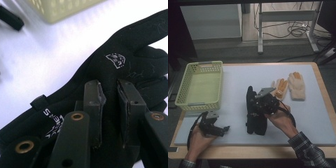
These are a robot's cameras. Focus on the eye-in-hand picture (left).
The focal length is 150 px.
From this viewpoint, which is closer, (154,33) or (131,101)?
(131,101)

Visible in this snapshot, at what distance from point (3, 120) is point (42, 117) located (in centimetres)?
9.0

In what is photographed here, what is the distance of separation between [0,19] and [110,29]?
0.177m

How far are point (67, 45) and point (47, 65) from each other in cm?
4.7

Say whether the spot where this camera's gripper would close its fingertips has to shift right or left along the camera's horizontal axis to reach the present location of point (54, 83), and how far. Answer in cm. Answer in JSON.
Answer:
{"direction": "left", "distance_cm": 5.7}

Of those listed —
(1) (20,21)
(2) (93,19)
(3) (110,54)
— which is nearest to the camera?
(3) (110,54)

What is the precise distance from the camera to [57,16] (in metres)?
0.258

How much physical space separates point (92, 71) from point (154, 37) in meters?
0.066

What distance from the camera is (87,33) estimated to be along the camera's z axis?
10.26 inches

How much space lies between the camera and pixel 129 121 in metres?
0.078

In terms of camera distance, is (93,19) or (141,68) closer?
(141,68)

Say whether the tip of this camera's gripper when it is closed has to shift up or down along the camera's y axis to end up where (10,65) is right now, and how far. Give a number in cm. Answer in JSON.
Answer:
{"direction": "up", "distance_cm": 3.6}

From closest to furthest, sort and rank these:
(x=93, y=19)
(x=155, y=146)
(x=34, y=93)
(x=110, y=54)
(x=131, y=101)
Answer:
(x=155, y=146) < (x=131, y=101) < (x=110, y=54) < (x=34, y=93) < (x=93, y=19)

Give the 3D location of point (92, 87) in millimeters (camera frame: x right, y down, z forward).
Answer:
(5, 3, 100)

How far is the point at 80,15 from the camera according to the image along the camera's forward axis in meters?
0.280

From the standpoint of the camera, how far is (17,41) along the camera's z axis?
9.79 inches

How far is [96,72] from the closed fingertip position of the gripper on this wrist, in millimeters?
25

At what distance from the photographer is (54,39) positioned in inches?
9.98

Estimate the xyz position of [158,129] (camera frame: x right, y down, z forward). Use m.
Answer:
(0.031, 0.019, 0.060)

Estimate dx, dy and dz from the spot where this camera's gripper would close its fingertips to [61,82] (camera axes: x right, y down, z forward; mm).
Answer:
(-49, -11, 107)

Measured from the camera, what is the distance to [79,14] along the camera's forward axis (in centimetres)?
28.1

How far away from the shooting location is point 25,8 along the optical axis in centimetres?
28.3

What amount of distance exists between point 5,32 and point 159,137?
0.274m

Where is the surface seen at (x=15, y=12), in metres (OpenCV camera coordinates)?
(-0.120, -0.126, 0.277)

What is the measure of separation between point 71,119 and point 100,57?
2.97 inches

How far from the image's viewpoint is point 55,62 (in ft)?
0.768
